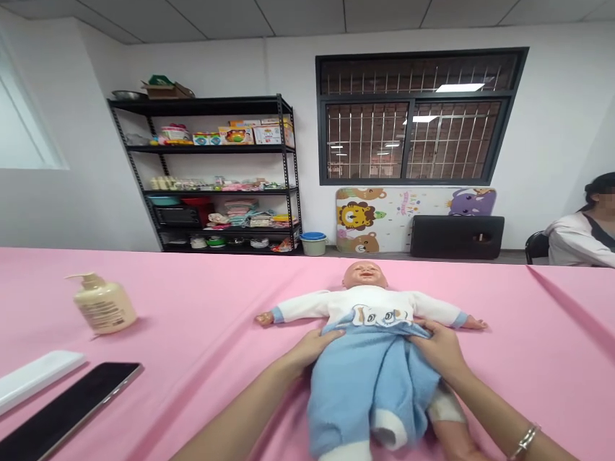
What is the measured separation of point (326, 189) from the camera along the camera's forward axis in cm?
230.1

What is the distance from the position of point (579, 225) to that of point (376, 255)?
1.65 metres

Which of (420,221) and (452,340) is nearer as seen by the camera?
(452,340)

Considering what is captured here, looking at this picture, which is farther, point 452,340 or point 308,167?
point 308,167

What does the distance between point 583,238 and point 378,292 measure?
1.11 m

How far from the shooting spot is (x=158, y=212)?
8.809ft

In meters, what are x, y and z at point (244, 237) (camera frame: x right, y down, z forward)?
(-0.670, 0.111, 2.641)

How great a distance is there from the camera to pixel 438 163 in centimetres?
241.1

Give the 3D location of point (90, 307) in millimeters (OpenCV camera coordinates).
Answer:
(-439, 212, 530)

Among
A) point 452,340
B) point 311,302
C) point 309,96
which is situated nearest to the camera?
point 452,340

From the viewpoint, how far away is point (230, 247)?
266.2 centimetres

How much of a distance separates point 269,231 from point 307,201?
1.904ft

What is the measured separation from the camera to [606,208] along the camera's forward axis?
2.761 ft

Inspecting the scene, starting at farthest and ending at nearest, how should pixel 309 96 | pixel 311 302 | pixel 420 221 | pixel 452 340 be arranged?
pixel 420 221, pixel 309 96, pixel 311 302, pixel 452 340

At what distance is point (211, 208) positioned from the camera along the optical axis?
266.7 centimetres

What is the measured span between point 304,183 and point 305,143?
479 millimetres

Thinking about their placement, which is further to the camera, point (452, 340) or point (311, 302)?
point (311, 302)

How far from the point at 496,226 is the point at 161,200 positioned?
3.57 m

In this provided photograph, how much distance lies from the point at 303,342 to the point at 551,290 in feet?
2.37

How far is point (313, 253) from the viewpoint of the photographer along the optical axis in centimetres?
242.2

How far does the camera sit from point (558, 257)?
3.127ft

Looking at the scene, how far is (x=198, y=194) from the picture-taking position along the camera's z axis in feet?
8.20

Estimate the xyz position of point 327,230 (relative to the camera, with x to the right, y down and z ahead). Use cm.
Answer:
(22.2, -0.5, 240.8)
